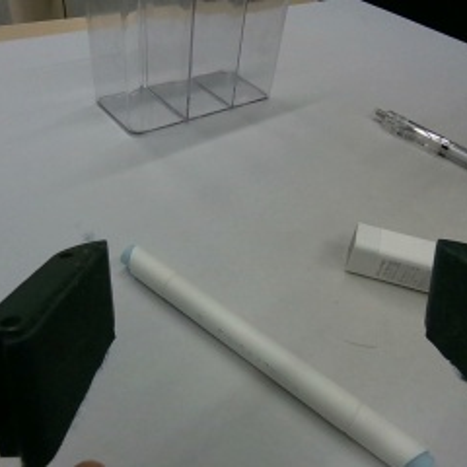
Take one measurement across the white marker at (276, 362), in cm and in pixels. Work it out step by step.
Physical span ≈ 1.2 cm
Endpoints: (267, 376), (285, 351)
Apparent span = √((285 − 267)² + (376 − 351)²) = 31 px
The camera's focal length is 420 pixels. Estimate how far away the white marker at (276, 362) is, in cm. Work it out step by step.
Depth = focal length × physical span / apparent span = 420 × 1.2 / 31 = 16.3 cm
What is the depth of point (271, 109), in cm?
33.2
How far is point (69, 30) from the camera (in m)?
0.450
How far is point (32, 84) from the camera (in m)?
0.316
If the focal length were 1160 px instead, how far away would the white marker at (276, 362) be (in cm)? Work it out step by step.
Depth = focal length × physical span / apparent span = 1160 × 1.2 / 31 = 44.9 cm
